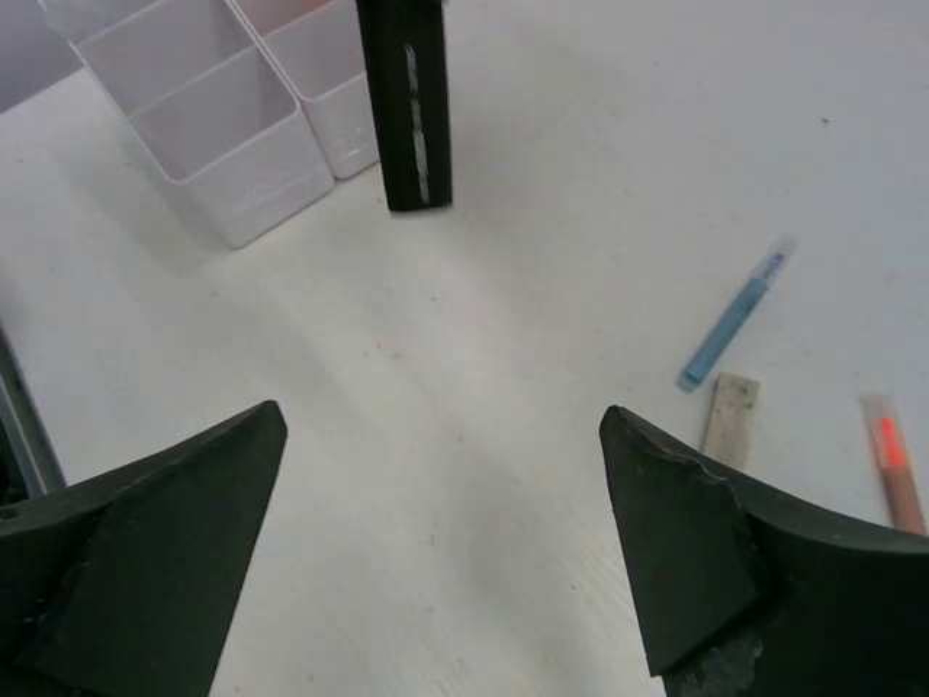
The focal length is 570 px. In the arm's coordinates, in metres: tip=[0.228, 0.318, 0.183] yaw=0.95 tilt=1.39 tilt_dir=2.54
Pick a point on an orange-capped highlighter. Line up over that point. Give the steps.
Orange-capped highlighter: at (881, 417)
Spot straight below the gripper: (496, 540)
Error right in the image ~ 0.200 m
Error up in the image ~ 0.054 m
Image right, in the arm's axes = (cos(yaw), sin(yaw)) = (cos(0.95), sin(0.95)) = (0.582, 0.813)
Image up, in the arm's axes = (-sin(yaw), cos(yaw)) = (-0.813, 0.582)
Move = error right * image right + error up * image up = 0.200 * (0.582, 0.813) + 0.054 * (-0.813, 0.582) = (0.072, 0.194) m
Target = tip + move = (0.228, 0.318) + (0.072, 0.194) = (0.300, 0.512) m
Length of the move = sqrt(0.072**2 + 0.194**2) = 0.207 m
Lined up to begin with (within 0.02 m)? 0.207 >= 0.02, so no
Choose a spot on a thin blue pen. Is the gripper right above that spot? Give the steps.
Thin blue pen: at (775, 260)
Spot straight below the gripper: (496, 540)
Error right in the image ~ 0.173 m
Error up in the image ~ 0.156 m
Image right, in the arm's axes = (cos(yaw), sin(yaw)) = (cos(0.95), sin(0.95)) = (0.582, 0.813)
Image up, in the arm's axes = (-sin(yaw), cos(yaw)) = (-0.813, 0.582)
Move = error right * image right + error up * image up = 0.173 * (0.582, 0.813) + 0.156 * (-0.813, 0.582) = (-0.026, 0.231) m
Target = tip + move = (0.228, 0.318) + (-0.026, 0.231) = (0.202, 0.549) m
Length of the move = sqrt((-0.026)**2 + 0.231**2) = 0.232 m
Lined up (within 0.02 m)? 0.232 >= 0.02, so no
